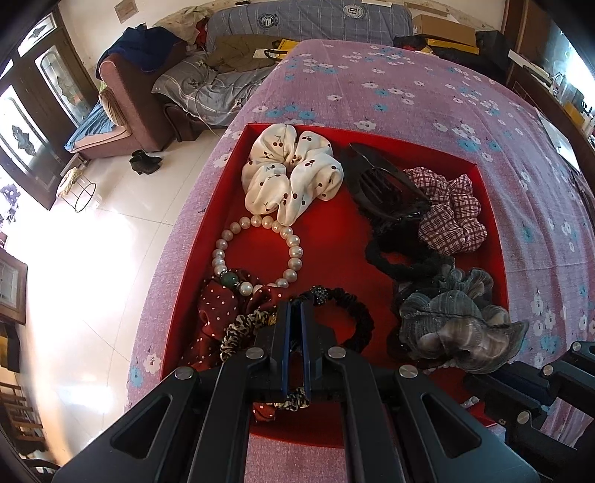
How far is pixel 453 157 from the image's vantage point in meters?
0.169

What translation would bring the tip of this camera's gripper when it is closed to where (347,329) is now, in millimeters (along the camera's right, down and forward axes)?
(34, 20, 13)

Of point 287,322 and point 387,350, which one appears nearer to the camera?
point 287,322

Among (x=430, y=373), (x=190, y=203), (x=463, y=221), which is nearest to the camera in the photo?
(x=430, y=373)

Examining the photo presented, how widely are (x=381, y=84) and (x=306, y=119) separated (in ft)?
0.592

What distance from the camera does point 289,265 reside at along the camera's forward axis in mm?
161

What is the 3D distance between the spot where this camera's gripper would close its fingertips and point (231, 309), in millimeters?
39

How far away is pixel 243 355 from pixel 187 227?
0.154m

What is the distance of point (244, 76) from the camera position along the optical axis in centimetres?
102.3

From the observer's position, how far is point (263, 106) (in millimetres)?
265

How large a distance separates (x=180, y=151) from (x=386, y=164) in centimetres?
169.3

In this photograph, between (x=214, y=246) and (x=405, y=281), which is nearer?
(x=405, y=281)

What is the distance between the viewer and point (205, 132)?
1483 mm

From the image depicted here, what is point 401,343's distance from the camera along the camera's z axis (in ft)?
0.384

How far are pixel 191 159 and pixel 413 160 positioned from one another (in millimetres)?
1530

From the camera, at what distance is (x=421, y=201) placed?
0.148 meters

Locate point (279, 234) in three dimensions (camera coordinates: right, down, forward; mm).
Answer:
(-13, -11, 177)

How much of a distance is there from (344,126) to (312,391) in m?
0.268

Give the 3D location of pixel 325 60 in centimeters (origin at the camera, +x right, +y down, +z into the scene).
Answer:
(5.9, -38.4, 34.7)

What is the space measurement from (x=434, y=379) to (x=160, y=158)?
186.0 cm

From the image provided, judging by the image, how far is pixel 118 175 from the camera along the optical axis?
1450 millimetres

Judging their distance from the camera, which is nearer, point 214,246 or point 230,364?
point 230,364

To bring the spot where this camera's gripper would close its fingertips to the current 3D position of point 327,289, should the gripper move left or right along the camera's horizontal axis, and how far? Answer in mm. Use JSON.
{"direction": "right", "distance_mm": 21}

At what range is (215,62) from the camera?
1.091 metres

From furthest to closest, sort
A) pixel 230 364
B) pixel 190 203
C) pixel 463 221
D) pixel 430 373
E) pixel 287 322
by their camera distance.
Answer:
pixel 190 203 > pixel 463 221 > pixel 430 373 > pixel 287 322 > pixel 230 364

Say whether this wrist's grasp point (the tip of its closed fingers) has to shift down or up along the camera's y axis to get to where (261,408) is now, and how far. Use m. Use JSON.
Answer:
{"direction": "down", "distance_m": 0.050}

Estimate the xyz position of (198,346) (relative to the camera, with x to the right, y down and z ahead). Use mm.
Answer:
(-60, 60, 122)
